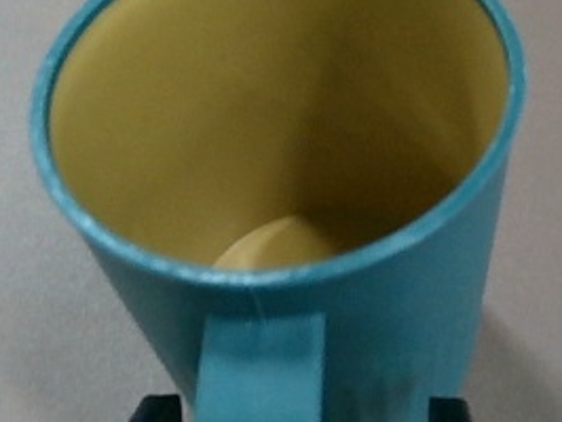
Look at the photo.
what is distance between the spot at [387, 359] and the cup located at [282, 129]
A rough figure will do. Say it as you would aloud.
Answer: Three inches
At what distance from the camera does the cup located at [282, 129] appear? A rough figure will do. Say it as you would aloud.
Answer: Eight inches
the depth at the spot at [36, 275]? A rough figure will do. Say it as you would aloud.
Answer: Nine inches
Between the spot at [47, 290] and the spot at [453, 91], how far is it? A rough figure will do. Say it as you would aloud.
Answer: Five inches
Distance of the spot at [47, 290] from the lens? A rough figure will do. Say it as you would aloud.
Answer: Nine inches
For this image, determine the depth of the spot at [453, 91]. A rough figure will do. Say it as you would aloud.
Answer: Seven inches
